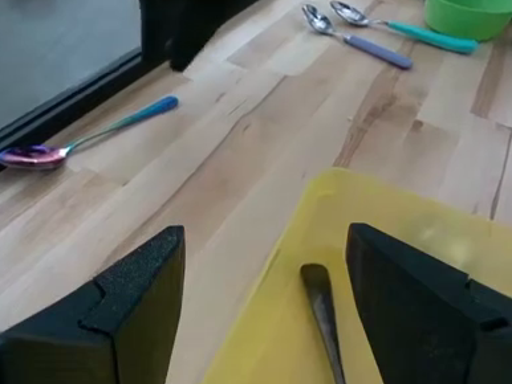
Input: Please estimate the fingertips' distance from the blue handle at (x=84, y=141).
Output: 31.5 cm
